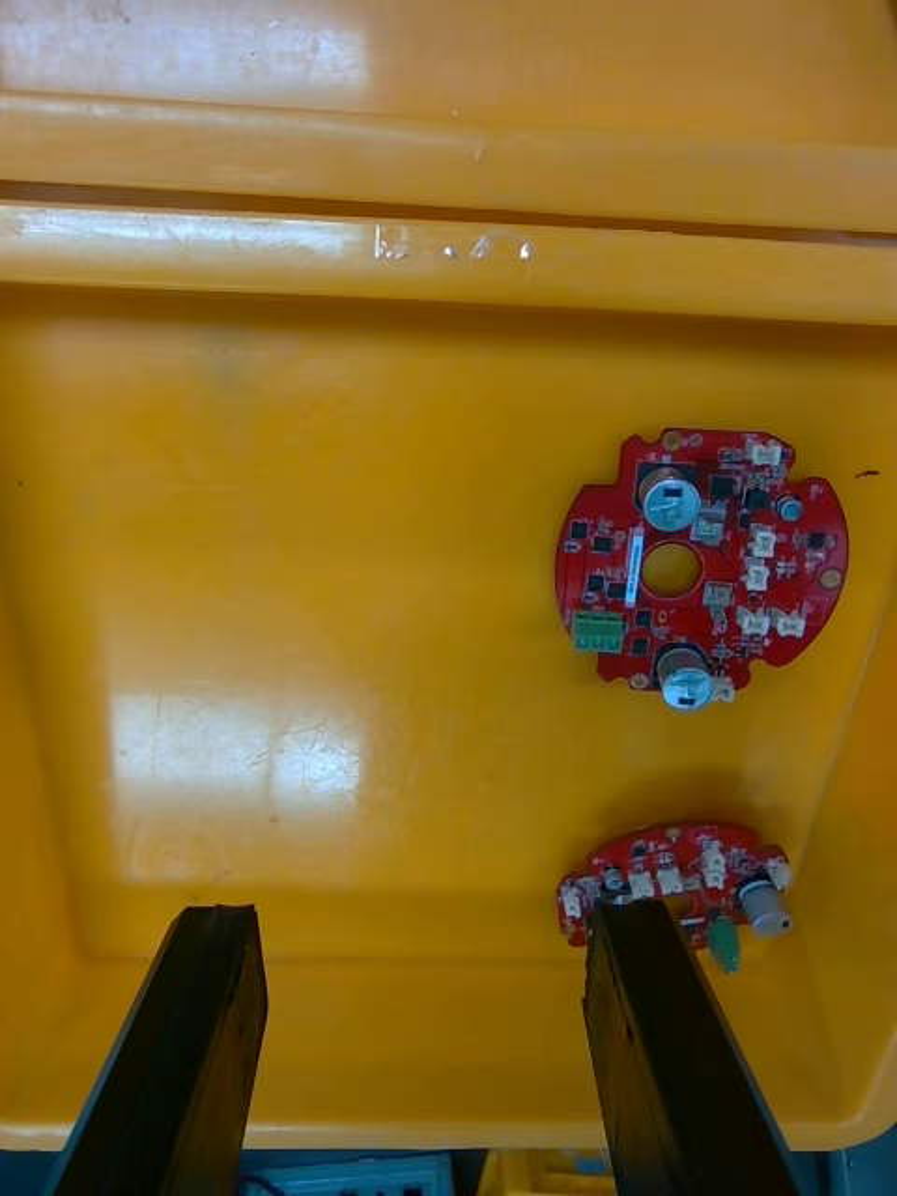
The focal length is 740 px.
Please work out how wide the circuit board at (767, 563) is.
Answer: approximately 9.1 centimetres
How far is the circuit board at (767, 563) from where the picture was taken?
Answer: approximately 23.1 centimetres
